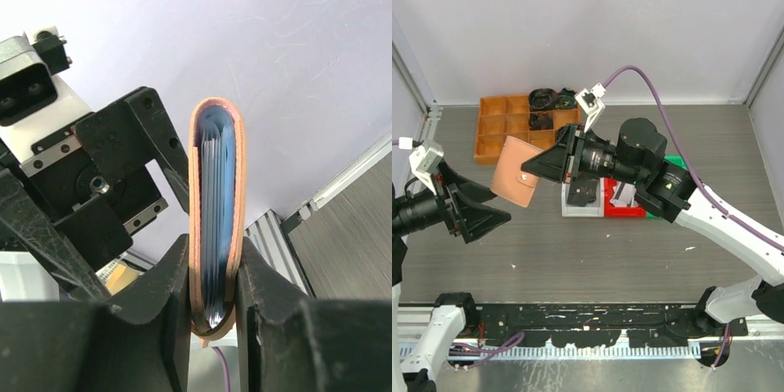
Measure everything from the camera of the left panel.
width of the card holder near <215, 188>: 1.9 cm
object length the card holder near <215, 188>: 8.9 cm
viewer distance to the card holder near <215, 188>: 12.7 cm
